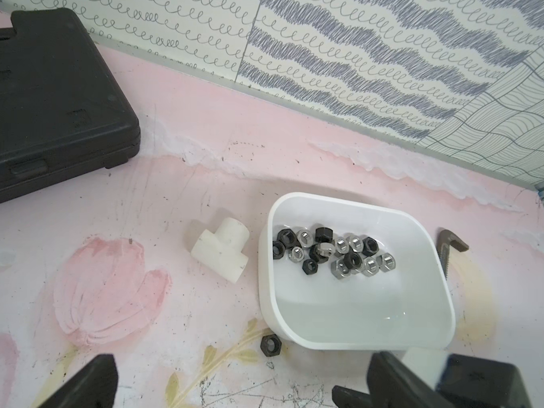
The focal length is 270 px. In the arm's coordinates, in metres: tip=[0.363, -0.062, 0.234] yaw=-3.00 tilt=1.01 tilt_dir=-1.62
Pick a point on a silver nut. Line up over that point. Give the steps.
Silver nut: pixel (385, 259)
Going straight down, the gripper lands at: (184, 375)
Error right in the picture ≈ 0.279 m
Error up in the picture ≈ 0.142 m
Picture right, in the arm's axes = (cos(yaw), sin(yaw)) = (cos(-3.00), sin(-3.00)) = (-0.990, -0.141)
Picture up, in the arm's axes = (-sin(yaw), cos(yaw)) = (0.141, -0.990)
Move = error right × picture right + error up × picture up = 0.279 × (-0.990, -0.141) + 0.142 × (0.141, -0.990) = (-0.256, -0.180) m
New position = tip + move = (0.363, -0.062) + (-0.256, -0.180) = (0.107, -0.242) m
Length of the move = √((-0.256)² + (-0.180)²) = 0.313 m
Already lined up (within 0.02 m)? 0.313 ≥ 0.02, so no
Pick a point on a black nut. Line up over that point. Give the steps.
Black nut: pixel (270, 341)
Going straight down, the gripper lands at: (184, 375)
Error right in the picture ≈ 0.095 m
Error up in the picture ≈ 0.033 m
Picture right, in the arm's axes = (cos(yaw), sin(yaw)) = (cos(-3.00), sin(-3.00)) = (-0.990, -0.141)
Picture up, in the arm's axes = (-sin(yaw), cos(yaw)) = (0.141, -0.990)
Move = error right × picture right + error up × picture up = 0.095 × (-0.990, -0.141) + 0.033 × (0.141, -0.990) = (-0.089, -0.046) m
New position = tip + move = (0.363, -0.062) + (-0.089, -0.046) = (0.274, -0.108) m
Length of the move = √((-0.089)² + (-0.046)²) = 0.100 m
Already lined up (within 0.02 m)? 0.100 ≥ 0.02, so no
